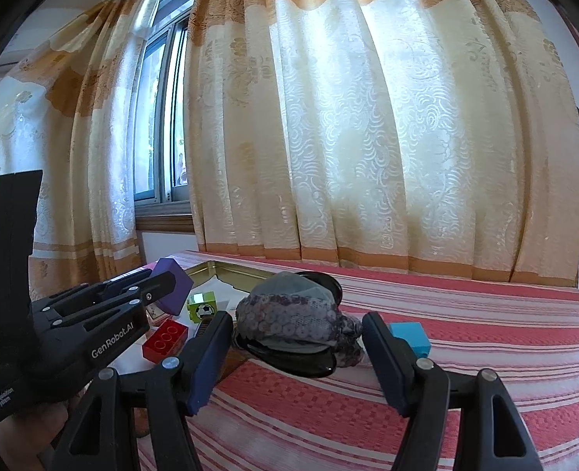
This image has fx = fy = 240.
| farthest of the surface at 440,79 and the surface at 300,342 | The surface at 440,79. |
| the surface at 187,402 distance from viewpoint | 2.2 inches. |
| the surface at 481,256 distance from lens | 15.1 inches. |
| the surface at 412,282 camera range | 16.4 inches. |
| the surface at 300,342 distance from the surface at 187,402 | 2.0 inches. |
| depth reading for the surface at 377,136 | 16.0 inches. |
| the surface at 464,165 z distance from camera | 13.8 inches. |
